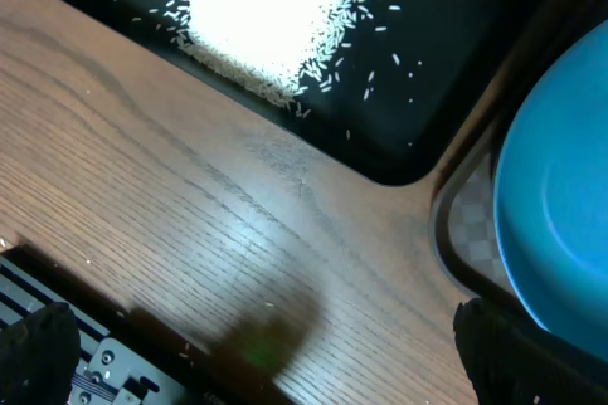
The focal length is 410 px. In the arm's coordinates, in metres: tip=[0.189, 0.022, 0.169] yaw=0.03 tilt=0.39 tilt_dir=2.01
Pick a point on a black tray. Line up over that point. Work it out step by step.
Black tray: pixel (455, 28)
Where the gripper would land: (306, 204)
Offset right in the image ≈ 0.086 m
Offset up in the image ≈ 0.110 m
Image right, in the arm's axes = (cos(yaw), sin(yaw)) = (cos(0.03), sin(0.03)) = (1.000, 0.030)
Image up, in the arm's axes = (-sin(yaw), cos(yaw)) = (-0.030, 1.000)
Move = offset right × image right + offset up × image up = 0.086 × (1.000, 0.030) + 0.110 × (-0.030, 1.000) = (0.083, 0.113) m
New position = tip + move = (0.189, 0.022) + (0.083, 0.113) = (0.272, 0.135) m
Distance to move = √(0.083² + 0.113²) = 0.140 m
Lined up already (within 0.02 m)? 0.140 ≥ 0.02, so no
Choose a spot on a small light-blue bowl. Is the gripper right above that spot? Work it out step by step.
Small light-blue bowl: pixel (578, 203)
Where the gripper would land: (306, 204)
Offset right in the image ≈ 0.160 m
Offset up in the image ≈ 0.008 m
Image right, in the arm's axes = (cos(yaw), sin(yaw)) = (cos(0.03), sin(0.03)) = (1.000, 0.030)
Image up, in the arm's axes = (-sin(yaw), cos(yaw)) = (-0.030, 1.000)
Move = offset right × image right + offset up × image up = 0.160 × (1.000, 0.030) + 0.008 × (-0.030, 1.000) = (0.160, 0.013) m
New position = tip + move = (0.189, 0.022) + (0.160, 0.013) = (0.349, 0.035) m
Distance to move = √(0.160² + 0.013²) = 0.161 m
Lined up (within 0.02 m)? 0.161 ≥ 0.02, so no
